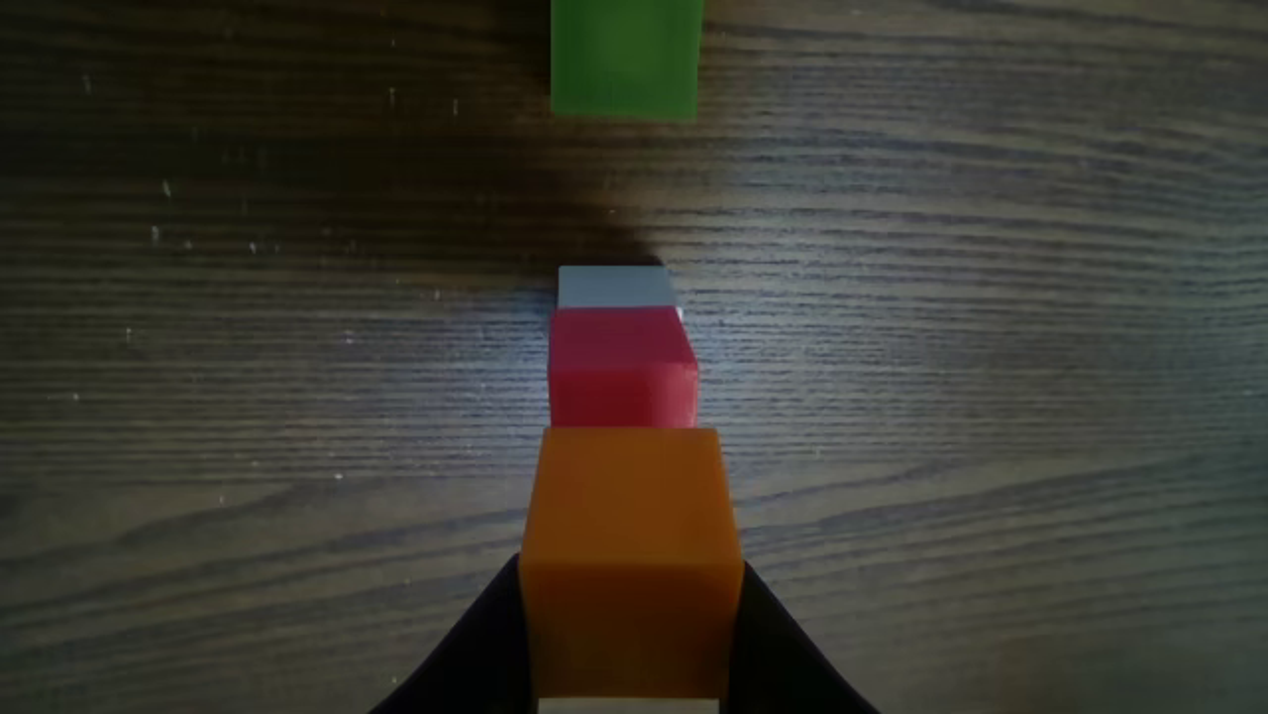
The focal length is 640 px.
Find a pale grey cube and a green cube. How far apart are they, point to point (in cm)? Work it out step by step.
Pale grey cube: pixel (619, 290), depth ≈ 13.9 cm
Green cube: pixel (625, 58), depth ≈ 11.1 cm
Difference in the image plane ≈ 3.7 cm
Depth difference = 13.9 − 11.1 = 2.8 cm
Straight-line distance = √(difference in the image plane² + depth difference²) = √(3.7² + 2.8²) = 4.6 cm
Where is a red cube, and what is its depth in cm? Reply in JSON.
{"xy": [625, 373], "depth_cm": 10.8}
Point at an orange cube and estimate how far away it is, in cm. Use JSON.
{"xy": [631, 556], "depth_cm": 7.9}
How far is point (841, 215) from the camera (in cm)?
15.3
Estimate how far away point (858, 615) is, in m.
0.214
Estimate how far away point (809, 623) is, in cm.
21.4
